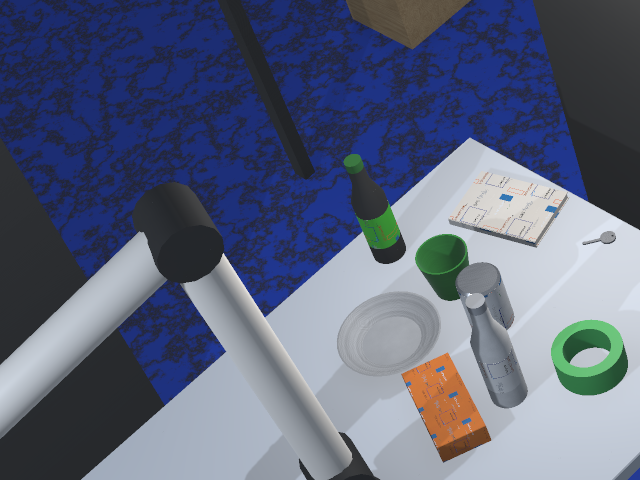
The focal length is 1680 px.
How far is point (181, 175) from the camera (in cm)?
446.2
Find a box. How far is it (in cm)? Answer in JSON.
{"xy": [446, 407], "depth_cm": 263.3}
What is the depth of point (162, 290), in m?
4.191
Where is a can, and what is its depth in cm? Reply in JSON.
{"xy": [489, 287], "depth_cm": 267.8}
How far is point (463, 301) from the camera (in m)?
2.708
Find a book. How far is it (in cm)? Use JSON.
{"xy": [508, 208], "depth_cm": 291.6}
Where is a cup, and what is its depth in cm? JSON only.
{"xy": [443, 263], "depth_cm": 285.6}
